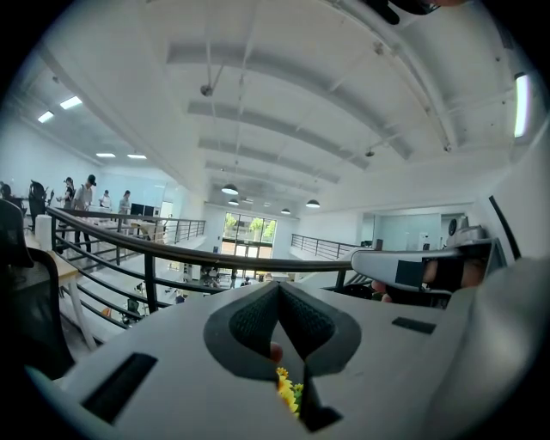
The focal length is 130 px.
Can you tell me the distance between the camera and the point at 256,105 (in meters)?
2.225

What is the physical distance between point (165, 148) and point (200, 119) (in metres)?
1.156

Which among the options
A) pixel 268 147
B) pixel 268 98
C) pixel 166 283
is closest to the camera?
pixel 166 283

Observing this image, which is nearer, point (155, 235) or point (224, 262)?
point (224, 262)

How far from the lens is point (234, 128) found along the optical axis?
9.609ft

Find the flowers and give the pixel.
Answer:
(286, 391)

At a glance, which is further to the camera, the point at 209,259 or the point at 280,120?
the point at 280,120

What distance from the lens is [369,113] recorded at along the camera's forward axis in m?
1.816

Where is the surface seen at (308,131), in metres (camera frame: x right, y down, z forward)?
(0.829, -2.210, 2.894)

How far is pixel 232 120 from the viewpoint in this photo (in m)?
2.482

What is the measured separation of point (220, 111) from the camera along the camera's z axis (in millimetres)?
2302

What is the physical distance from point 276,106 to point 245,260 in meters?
3.025

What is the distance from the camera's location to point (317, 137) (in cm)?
301.7

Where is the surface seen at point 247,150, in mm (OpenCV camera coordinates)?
(-973, -2255, 3969)

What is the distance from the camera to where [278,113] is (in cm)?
244.0

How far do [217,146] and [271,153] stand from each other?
1.802 metres

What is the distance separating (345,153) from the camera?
3377 mm

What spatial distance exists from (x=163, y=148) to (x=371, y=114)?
4.433 meters
